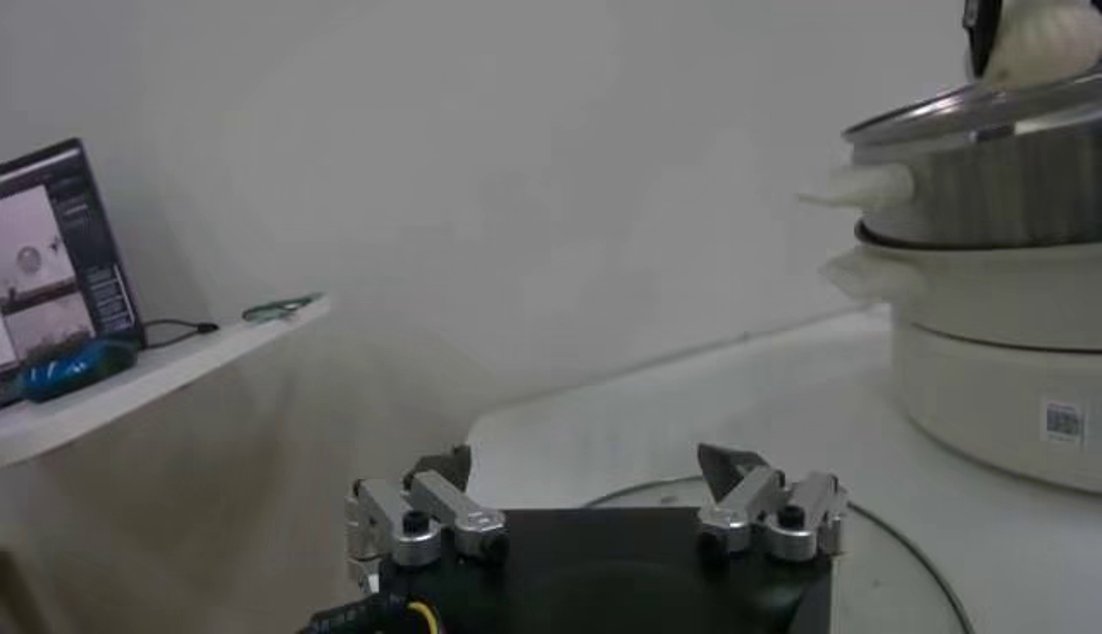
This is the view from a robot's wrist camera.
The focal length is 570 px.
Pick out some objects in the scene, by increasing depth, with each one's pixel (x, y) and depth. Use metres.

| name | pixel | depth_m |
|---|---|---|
| white electric pot | [1046, 298] | 0.281 |
| metal steamer pot | [968, 167] | 0.289 |
| blue computer mouse | [97, 360] | 0.449 |
| laptop | [64, 281] | 0.663 |

